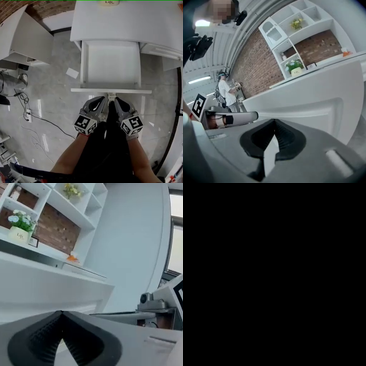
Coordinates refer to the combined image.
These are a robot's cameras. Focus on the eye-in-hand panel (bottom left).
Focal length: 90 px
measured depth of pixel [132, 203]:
50.6 inches
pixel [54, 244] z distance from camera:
41.8 inches
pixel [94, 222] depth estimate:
44.5 inches
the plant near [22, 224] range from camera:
14.8 inches
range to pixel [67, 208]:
31.3 inches
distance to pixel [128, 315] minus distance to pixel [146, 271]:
-39.2 inches
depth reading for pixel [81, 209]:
34.2 inches
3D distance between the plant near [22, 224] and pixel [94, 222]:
37.3 inches
